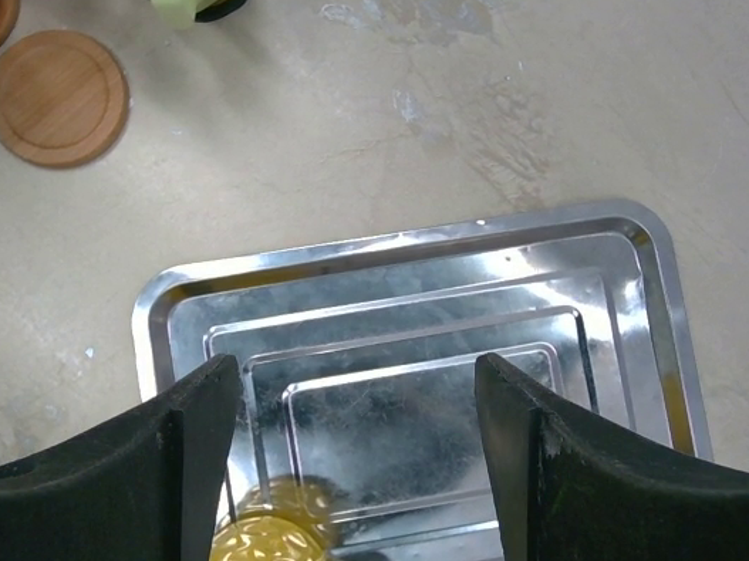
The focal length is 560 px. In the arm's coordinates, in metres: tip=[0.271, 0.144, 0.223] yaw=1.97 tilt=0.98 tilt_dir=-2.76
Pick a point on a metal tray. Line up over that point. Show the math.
Metal tray: pixel (356, 335)
Where the gripper would land: (349, 358)
Offset right in the image ≈ 0.004 m
Offset up in the image ≈ 0.015 m
Image right, in the arm's axes = (cos(yaw), sin(yaw)) = (cos(1.97), sin(1.97)) = (-0.389, 0.921)
Image up, in the arm's axes = (-sin(yaw), cos(yaw)) = (-0.921, -0.389)
Move = offset right × image right + offset up × image up = 0.004 × (-0.389, 0.921) + 0.015 × (-0.921, -0.389) = (-0.015, -0.002) m
Goal = tip + move = (0.271, 0.144) + (-0.015, -0.002) = (0.256, 0.142) m
Length of the move = √((-0.015)² + (-0.002)²) = 0.015 m
Lined up already (within 0.02 m)? 0.015 < 0.02, so yes
